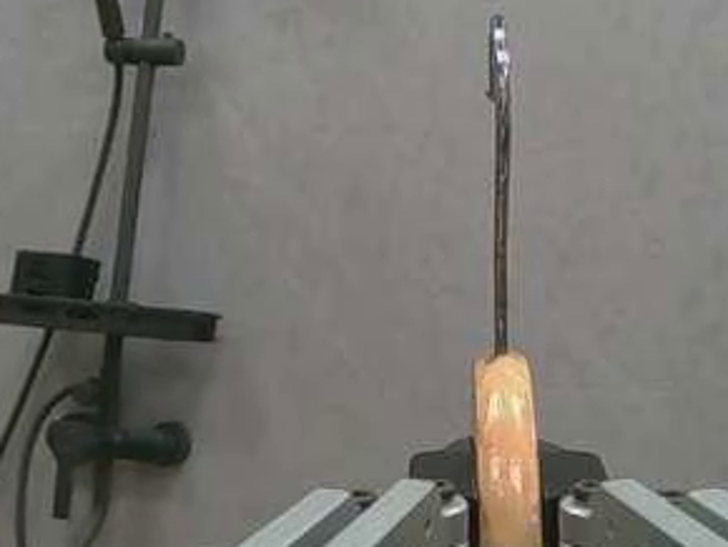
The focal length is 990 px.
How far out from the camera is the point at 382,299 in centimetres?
129.1

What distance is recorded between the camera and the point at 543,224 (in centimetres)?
123.4

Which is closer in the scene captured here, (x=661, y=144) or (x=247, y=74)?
(x=661, y=144)

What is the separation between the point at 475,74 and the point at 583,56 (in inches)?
6.27

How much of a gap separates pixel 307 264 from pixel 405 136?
0.21 m

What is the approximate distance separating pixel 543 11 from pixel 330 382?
559 mm

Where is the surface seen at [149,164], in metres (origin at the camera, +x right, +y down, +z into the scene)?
(-0.297, -0.154, 1.408)

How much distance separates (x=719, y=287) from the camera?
1.16 metres

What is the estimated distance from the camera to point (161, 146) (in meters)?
1.40

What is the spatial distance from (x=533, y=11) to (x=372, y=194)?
31.8cm

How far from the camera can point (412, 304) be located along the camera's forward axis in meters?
1.28

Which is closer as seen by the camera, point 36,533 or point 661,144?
point 661,144

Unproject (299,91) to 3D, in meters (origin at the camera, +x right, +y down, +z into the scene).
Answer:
(-0.084, -0.248, 1.347)

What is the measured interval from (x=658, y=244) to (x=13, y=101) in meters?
0.94

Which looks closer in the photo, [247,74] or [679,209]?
[679,209]

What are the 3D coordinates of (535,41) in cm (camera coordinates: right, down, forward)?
(22.4, -30.1, 125.3)

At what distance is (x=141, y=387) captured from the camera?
1385mm

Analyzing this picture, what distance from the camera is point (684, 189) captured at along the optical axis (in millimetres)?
1185

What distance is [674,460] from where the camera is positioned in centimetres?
116.7

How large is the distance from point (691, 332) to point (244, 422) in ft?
1.95

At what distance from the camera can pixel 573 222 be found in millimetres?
1223
